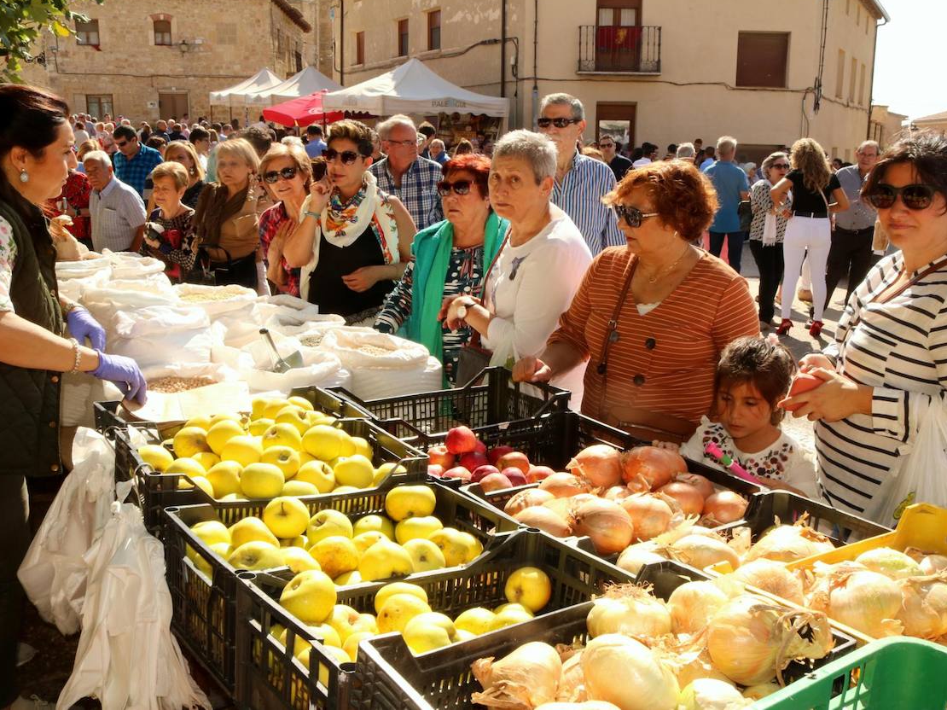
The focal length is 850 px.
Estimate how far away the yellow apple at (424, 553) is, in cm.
200.6
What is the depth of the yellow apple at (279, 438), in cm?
255.9
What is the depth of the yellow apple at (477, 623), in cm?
175.4
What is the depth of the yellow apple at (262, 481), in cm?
229.7
